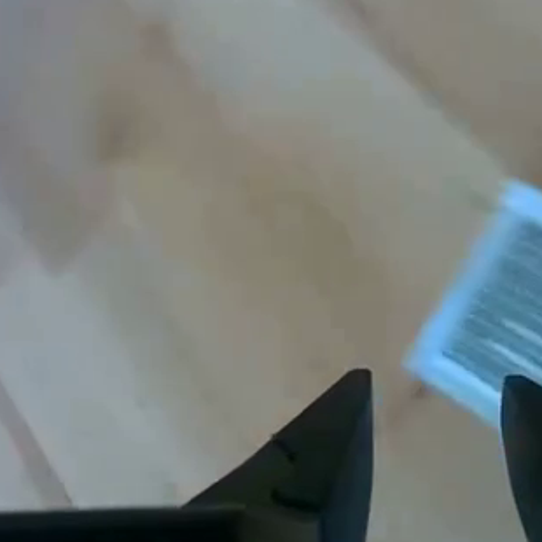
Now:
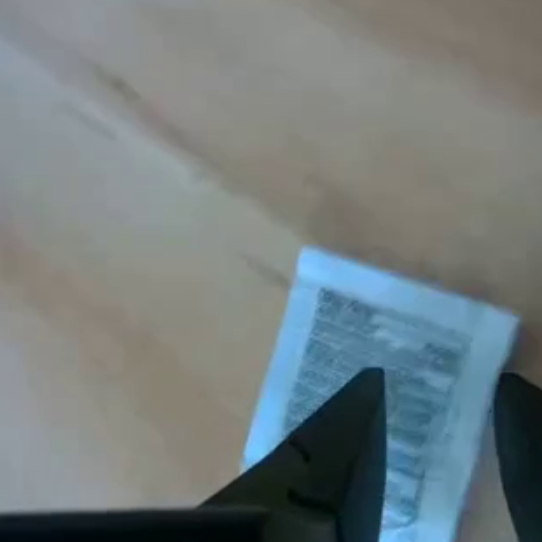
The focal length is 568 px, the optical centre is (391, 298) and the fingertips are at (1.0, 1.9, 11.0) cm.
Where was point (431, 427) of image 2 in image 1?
out of view
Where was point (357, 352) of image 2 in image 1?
out of view
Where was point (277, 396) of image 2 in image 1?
[461, 300]
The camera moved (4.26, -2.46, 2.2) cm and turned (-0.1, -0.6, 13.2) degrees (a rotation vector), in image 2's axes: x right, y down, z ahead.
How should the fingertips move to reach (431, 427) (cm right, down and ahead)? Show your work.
Same point in image 1: out of view, so can't triangulate
Depth by eye ~ 10.7 cm
Right of the camera = (x - centre x) * depth / focal length = (431 - 391) * 10.7 / 568 = 0.8 cm
Down from the camera = (y - centre y) * depth / focal length = (427 - 298) * 10.7 / 568 = 2.4 cm
From the fingertips = (right, down, depth) - fingertips = (0.8, 2.4, 10.7) - (1.0, 1.9, 11.0) = (-0.2, 0.5, -0.3) cm
Between the fingers? yes
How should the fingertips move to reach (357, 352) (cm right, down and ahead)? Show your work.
Same point in image 1: out of view, so can't triangulate
Depth by eye ~ 11.2 cm
Right of the camera = (x - centre x) * depth / focal length = (357 - 391) * 11.2 / 568 = -0.7 cm
Down from the camera = (y - centre y) * depth / focal length = (352 - 298) * 11.2 / 568 = 1.1 cm
From the fingertips = (right, down, depth) - fingertips = (-0.7, 1.1, 11.2) - (1.0, 1.9, 11.0) = (-1.7, -0.8, 0.2) cm
Between the fingers? maybe
